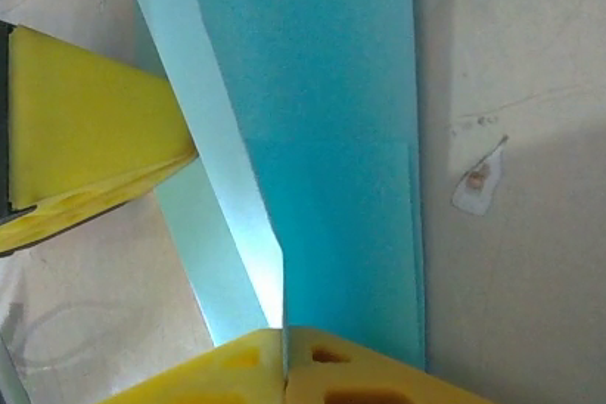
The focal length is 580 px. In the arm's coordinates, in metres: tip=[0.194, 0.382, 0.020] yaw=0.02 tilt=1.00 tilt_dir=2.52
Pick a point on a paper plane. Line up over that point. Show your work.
Paper plane: at (313, 52)
Spot straight below the gripper: (328, 349)
Offset right in the image ≈ 0.010 m, ignoring height (the point only appears left of the landing spot because of the viewpoint)
Offset up in the image ≈ 0.048 m
Image right, in the arm's axes = (cos(yaw), sin(yaw)) = (cos(0.02), sin(0.02)) = (1.000, 0.020)
Image up, in the arm's axes = (-sin(yaw), cos(yaw)) = (-0.020, 1.000)
Move = offset right × image right + offset up × image up = 0.010 × (1.000, 0.020) + 0.048 × (-0.020, 1.000) = (0.009, 0.048) m
New position = tip + move = (0.194, 0.382) + (0.009, 0.048) = (0.203, 0.430) m
Distance to move = √(0.009² + 0.048²) = 0.049 m
Lined up to begin with (within 0.02 m)? 0.049 ≥ 0.02, so no
